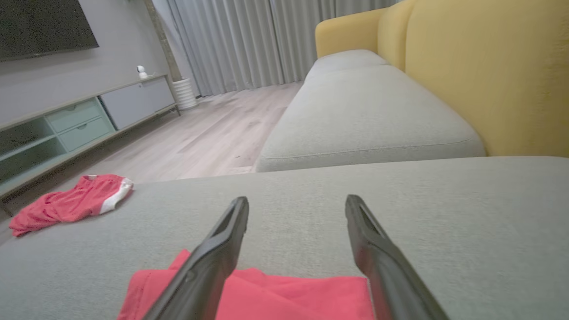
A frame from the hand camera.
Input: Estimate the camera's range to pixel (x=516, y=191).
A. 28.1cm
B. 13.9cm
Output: A
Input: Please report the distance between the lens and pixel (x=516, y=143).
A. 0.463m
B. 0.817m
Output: A
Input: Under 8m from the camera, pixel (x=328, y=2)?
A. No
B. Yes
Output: B
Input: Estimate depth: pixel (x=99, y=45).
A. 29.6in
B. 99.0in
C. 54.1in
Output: B
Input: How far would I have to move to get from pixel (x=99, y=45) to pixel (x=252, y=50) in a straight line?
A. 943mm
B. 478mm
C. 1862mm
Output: C
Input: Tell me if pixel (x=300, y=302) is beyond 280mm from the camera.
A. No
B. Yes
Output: A
